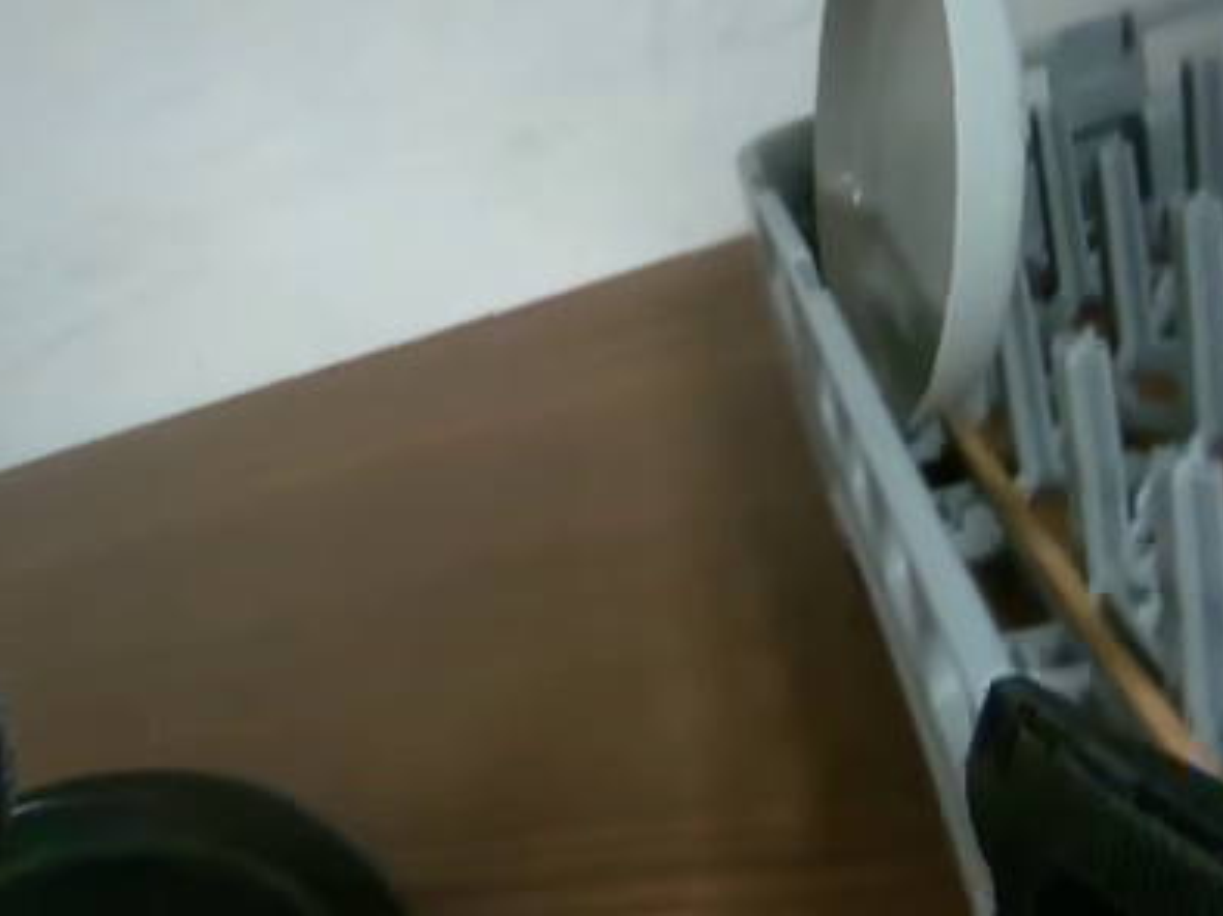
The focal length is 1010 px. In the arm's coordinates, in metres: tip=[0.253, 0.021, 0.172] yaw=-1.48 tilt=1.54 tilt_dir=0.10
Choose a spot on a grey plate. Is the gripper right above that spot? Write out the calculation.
Grey plate: pixel (914, 141)
Going straight down, the gripper lands: below the image
Error right in the image: about 0.140 m
Error up in the image: about 0.301 m
Image right, in the arm's axes = (cos(yaw), sin(yaw)) = (cos(-1.48), sin(-1.48)) = (0.091, -0.996)
Image up, in the arm's axes = (-sin(yaw), cos(yaw)) = (0.996, 0.091)
Move = error right * image right + error up * image up = 0.140 * (0.091, -0.996) + 0.301 * (0.996, 0.091) = (0.313, -0.112) m
Target = tip + move = (0.253, 0.021) + (0.313, -0.112) = (0.566, -0.091) m
Distance to move = sqrt(0.313^2 + (-0.112)^2) = 0.332 m
Lined up (within 0.02 m)? 0.332 >= 0.02, so no
